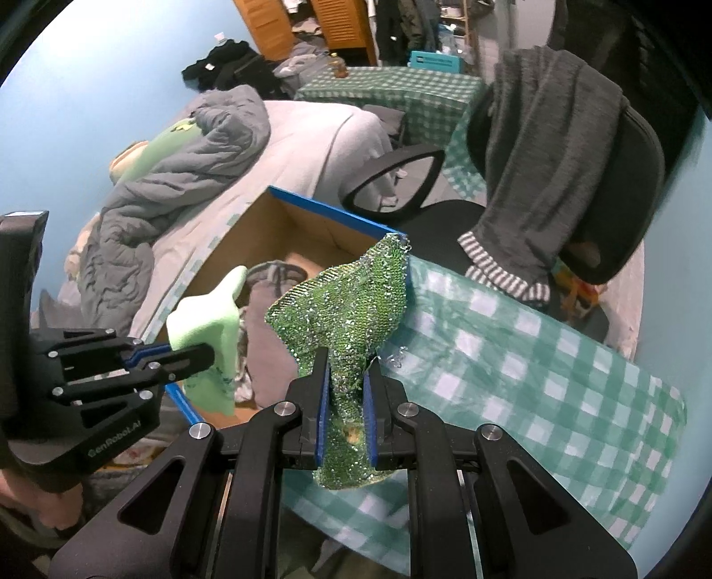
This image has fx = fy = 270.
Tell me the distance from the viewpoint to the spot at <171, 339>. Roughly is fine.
14 centimetres
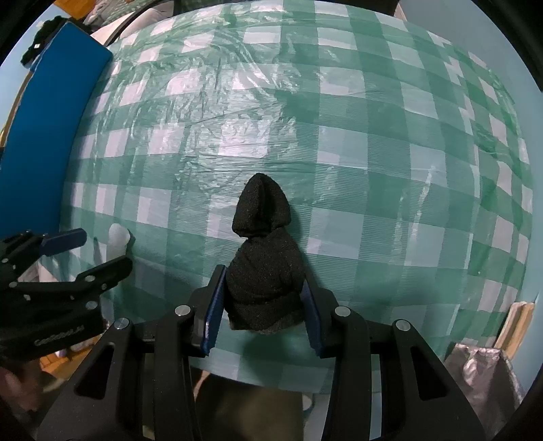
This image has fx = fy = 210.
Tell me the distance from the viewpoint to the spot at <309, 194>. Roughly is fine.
13 centimetres
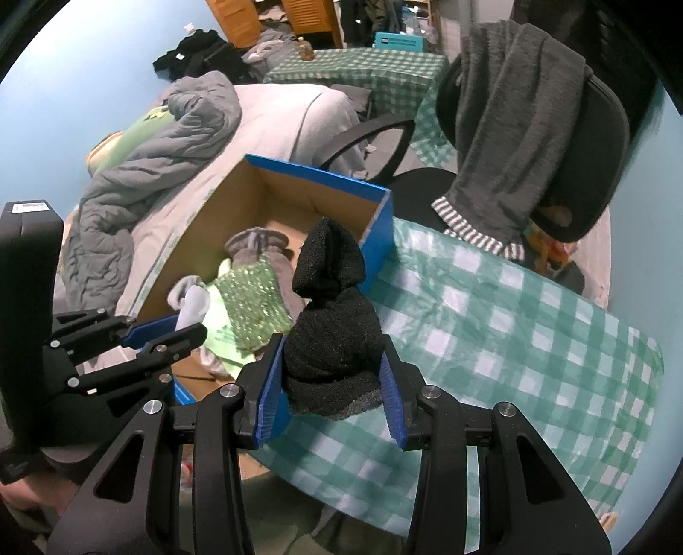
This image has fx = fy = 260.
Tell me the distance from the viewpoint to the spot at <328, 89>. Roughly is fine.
99 centimetres
